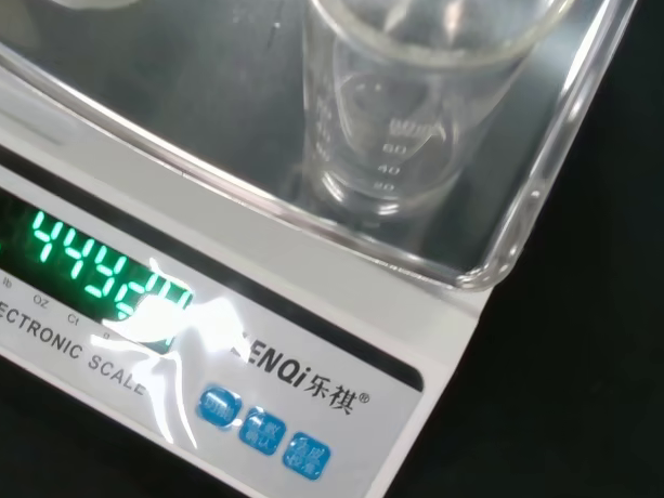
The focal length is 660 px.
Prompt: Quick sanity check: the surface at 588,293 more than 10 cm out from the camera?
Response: yes

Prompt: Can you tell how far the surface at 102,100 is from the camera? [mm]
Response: The camera is 193 mm from the surface at 102,100.

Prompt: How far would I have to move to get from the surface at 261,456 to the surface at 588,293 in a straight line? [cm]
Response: Straight line: 14.1 cm.

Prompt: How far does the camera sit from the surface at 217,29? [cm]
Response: I'd estimate 20.2 cm.

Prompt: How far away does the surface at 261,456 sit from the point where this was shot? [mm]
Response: I'd estimate 216 mm.

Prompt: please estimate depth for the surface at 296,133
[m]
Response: That's 0.195 m.

